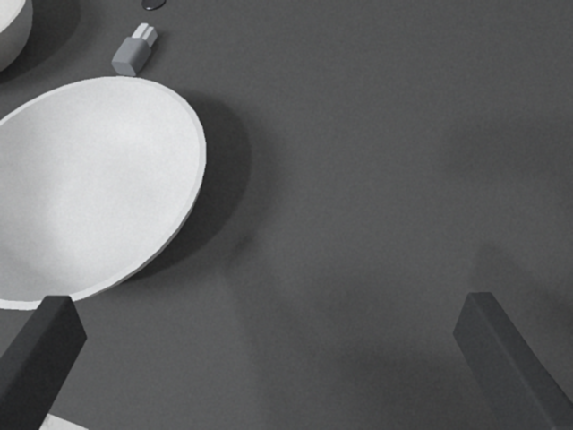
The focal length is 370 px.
Operator: Q: distance between the bowl at pixel (93, 186) and the coin at pixel (152, 4), in millimeters? Tell me briefly.
Robot: About 166 millimetres apart.
Operator: When you look at this picture and think about how far things are from the camera, which would you say is nearer, the coin at pixel (152, 4) or the surface at (79, 217)? Tell me briefly.
Robot: The surface at (79, 217).
Operator: Would you say the bowl at pixel (93, 186) or the plug at pixel (134, 51) is farther from the camera? Tell me briefly.
Robot: The plug is more distant.
Operator: Depth of the surface at (230, 13) from the viewer, in millimeters? Tell me briefly.
Robot: It's roughly 271 millimetres from the lens.
Operator: distance camera the surface at (180, 322)
In millimeters, please. Tell me briefly.
Robot: Roughly 166 millimetres from the viewpoint.
Operator: depth of the surface at (550, 240)
In millimeters, please. Tell me briefly.
Robot: 165 millimetres from the camera.
